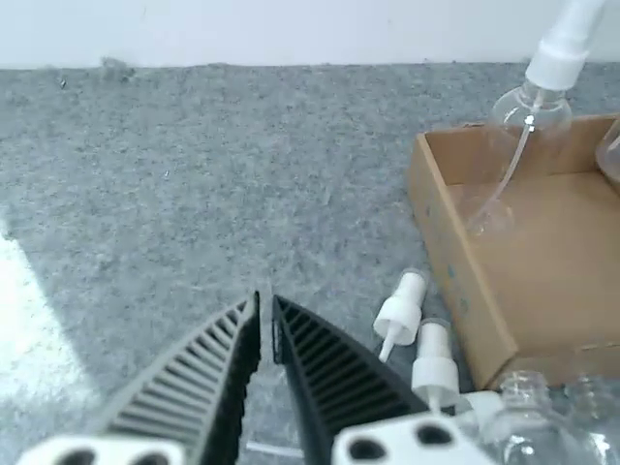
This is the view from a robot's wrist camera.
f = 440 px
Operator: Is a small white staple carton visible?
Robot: No
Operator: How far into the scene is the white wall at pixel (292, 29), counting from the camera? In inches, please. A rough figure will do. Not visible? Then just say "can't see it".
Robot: 16in or so.
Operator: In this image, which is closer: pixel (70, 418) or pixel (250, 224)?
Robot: Going with pixel (70, 418).
